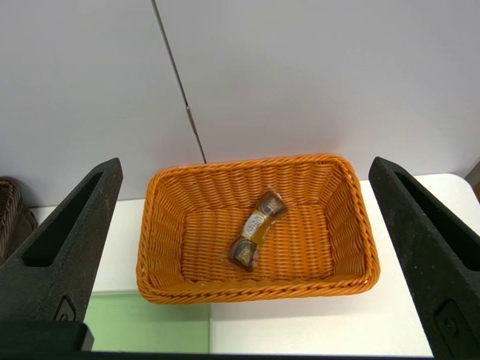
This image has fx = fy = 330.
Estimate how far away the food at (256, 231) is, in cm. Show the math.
Actual span: about 12.0 cm
Edges: (237, 266), (278, 194)
Span in the image = sqrt((278 - 237)^2 + (266 - 194)^2) = 83 px
Depth = focal length * actual span / span in the image = 330 * 12.0 / 83 = 47.7 cm
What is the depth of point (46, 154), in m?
0.471
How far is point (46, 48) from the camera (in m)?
0.329
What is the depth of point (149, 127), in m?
0.425
